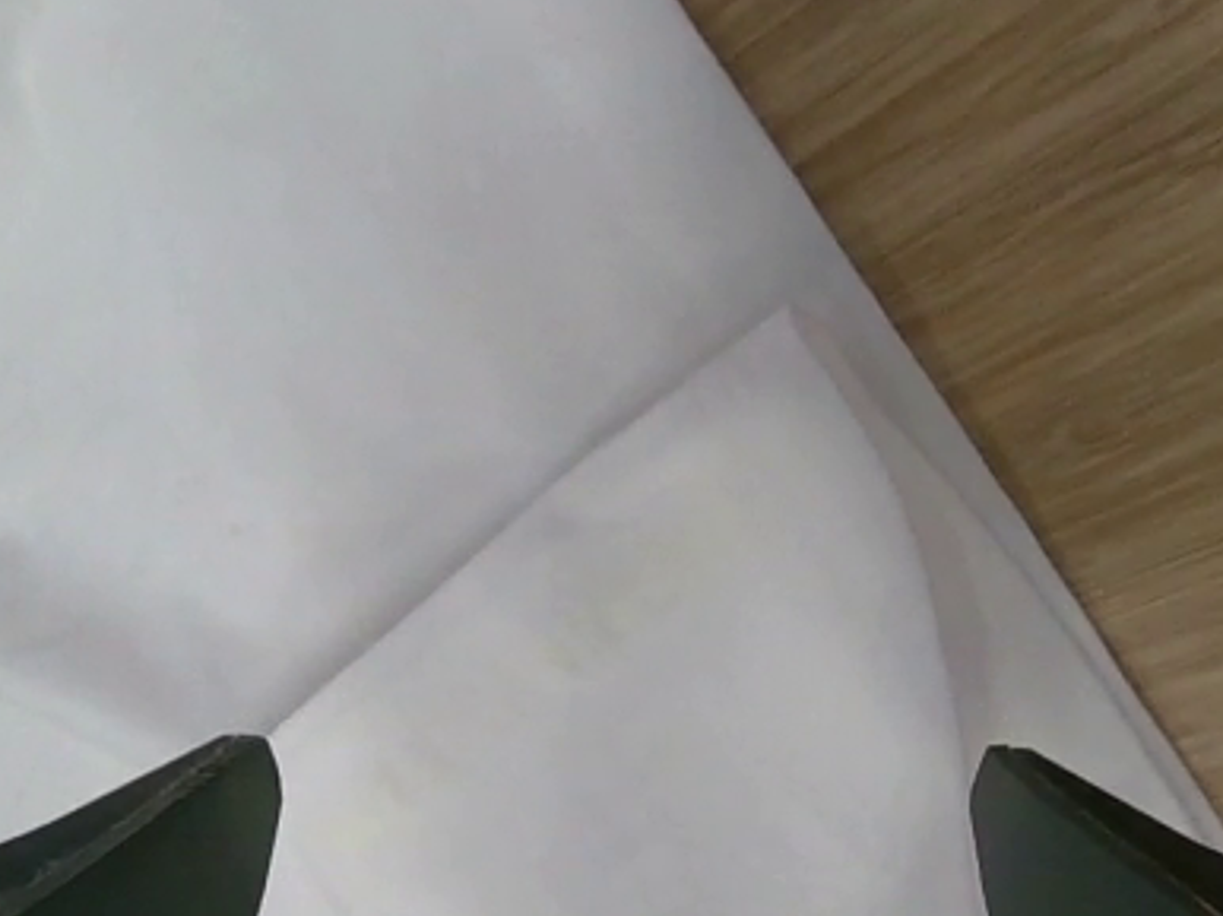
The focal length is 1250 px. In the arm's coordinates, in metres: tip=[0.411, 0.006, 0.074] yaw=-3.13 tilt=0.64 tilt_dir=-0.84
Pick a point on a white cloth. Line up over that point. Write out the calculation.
White cloth: at (185, 290)
Where the gripper would land: (790, 595)
Gap right in the image ≈ -0.120 m
Gap up in the image ≈ 0.040 m
Image right, in the arm's axes = (cos(yaw), sin(yaw)) = (cos(-3.13), sin(-3.13)) = (-1.000, -0.012)
Image up, in the arm's axes = (-sin(yaw), cos(yaw)) = (0.012, -1.000)
Move = gap right × image right + gap up × image up = -0.120 × (-1.000, -0.012) + 0.040 × (0.012, -1.000) = (0.120, -0.039) m
Target = tip + move = (0.411, 0.006) + (0.120, -0.039) = (0.531, -0.033) m
Distance to move = √(0.120² + (-0.039)²) = 0.126 m
Lined up to begin with (within 0.02 m)? 0.126 ≥ 0.02, so no
